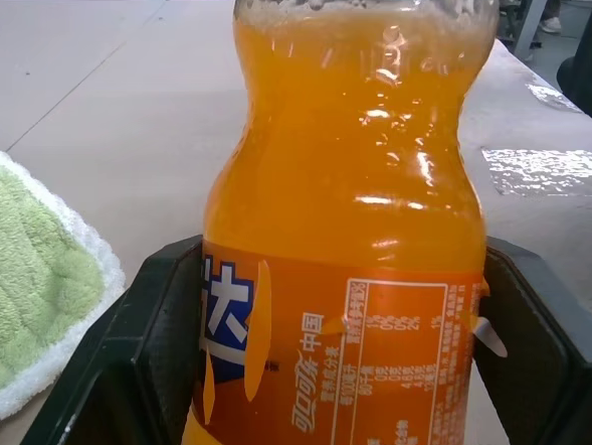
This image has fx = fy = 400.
(1) Let me know the depth of the surface at (321, 215). Report lengths in centimeters. Use a full sentence.
Solution: As far as I can tell, the surface at (321, 215) is 6.8cm from the camera.
(2) Distance from camera to the surface at (313, 277): does it exceed 4.4cm?
Solution: yes
(3) How far off is the surface at (76, 234) from whoever took this picture, in centimeters? Use a full sentence.
Solution: The estimated depth of the surface at (76, 234) from the camera is 13.0cm.
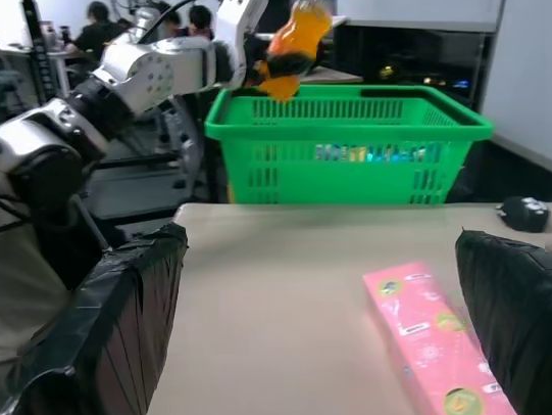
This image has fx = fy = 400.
(4) Let me know the depth of the surface at (300, 118). Report lengths in centimeters. Use a full sentence.
Solution: As far as I can tell, the surface at (300, 118) is 79.1cm from the camera.
(5) Distance from camera to the surface at (26, 185): does it exceed 60cm?
Solution: no
(6) How far off is the surface at (446, 174) from whoever took this picture, in centimeters? Use a full sentence.
Solution: The estimated depth of the surface at (446, 174) from the camera is 58.1cm.
